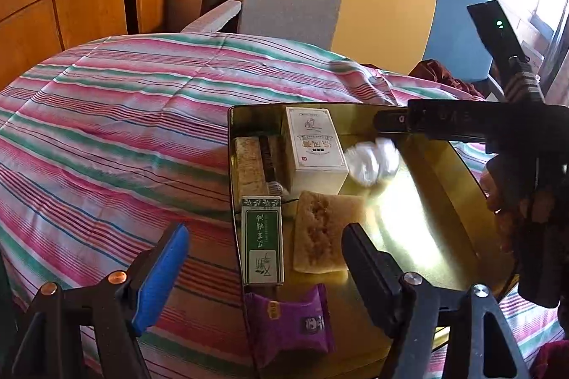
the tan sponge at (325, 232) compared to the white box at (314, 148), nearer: The tan sponge
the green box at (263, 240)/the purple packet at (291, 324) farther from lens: The green box
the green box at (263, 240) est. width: 3.1 cm
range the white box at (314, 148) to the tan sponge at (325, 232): 8.2 cm
